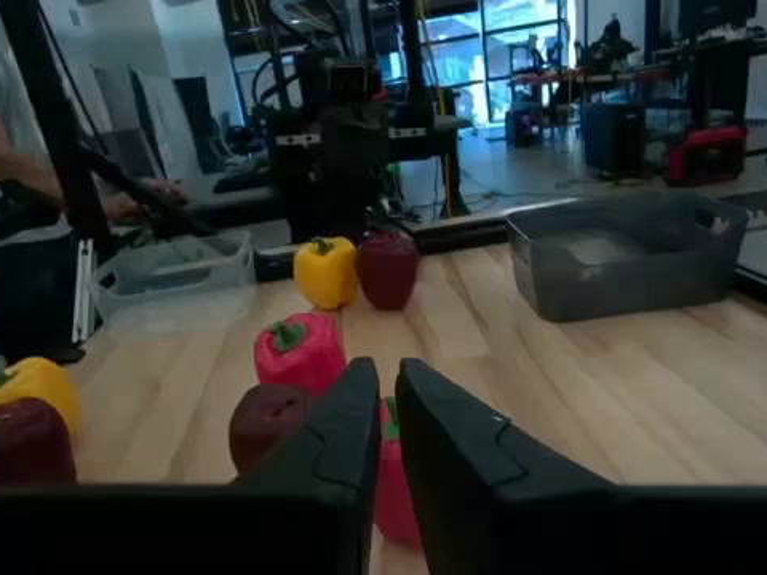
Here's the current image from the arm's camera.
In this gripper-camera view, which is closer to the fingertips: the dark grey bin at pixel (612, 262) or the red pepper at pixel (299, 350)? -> red pepper
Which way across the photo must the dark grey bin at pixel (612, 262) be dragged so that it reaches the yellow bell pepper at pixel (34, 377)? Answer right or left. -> left
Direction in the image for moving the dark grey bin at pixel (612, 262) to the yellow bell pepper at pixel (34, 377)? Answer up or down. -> down
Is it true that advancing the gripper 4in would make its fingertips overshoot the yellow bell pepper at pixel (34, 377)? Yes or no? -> no
